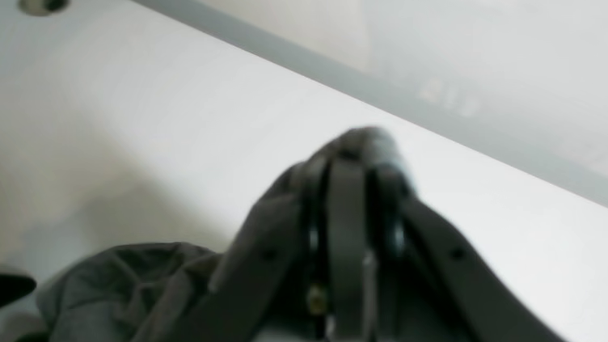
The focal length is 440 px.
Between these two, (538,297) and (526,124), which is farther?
(526,124)

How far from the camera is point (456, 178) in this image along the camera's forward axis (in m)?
0.555

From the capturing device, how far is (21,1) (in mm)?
732

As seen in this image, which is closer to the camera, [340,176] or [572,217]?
[340,176]

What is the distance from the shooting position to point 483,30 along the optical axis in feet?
1.909

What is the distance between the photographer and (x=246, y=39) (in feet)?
2.677

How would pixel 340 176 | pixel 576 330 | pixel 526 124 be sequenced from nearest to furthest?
pixel 340 176, pixel 576 330, pixel 526 124

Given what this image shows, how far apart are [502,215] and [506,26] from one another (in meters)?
0.246

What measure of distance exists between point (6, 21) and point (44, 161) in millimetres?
277

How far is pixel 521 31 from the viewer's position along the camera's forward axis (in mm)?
556

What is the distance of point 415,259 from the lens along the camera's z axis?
8.5cm

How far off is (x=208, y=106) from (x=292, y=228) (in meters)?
0.544

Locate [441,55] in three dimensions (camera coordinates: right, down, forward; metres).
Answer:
(0.200, -0.166, 0.638)

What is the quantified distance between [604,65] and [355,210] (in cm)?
58.0

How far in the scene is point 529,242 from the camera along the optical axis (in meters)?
0.497

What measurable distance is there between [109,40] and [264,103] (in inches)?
9.71

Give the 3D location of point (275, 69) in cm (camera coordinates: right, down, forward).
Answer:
(-3.7, -14.3, 66.5)

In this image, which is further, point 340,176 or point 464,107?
point 464,107

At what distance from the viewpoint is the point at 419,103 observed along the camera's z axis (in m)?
0.702

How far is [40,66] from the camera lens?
646 millimetres

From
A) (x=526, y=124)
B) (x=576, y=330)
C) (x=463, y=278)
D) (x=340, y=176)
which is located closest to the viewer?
(x=463, y=278)

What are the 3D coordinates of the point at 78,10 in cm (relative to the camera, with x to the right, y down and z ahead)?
(-32.4, -23.1, 72.3)

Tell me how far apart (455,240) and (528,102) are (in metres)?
0.610
